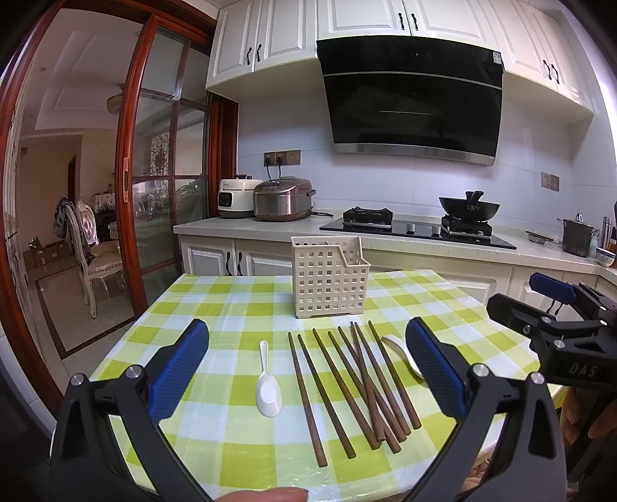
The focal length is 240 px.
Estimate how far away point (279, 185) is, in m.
1.08
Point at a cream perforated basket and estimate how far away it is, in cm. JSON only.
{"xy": [331, 269], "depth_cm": 43.4}
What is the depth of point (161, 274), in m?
1.21
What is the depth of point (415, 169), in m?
1.17
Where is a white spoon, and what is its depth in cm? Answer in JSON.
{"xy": [268, 396], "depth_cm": 24.6}
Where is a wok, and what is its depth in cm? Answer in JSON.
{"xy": [467, 209], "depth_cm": 78.6}
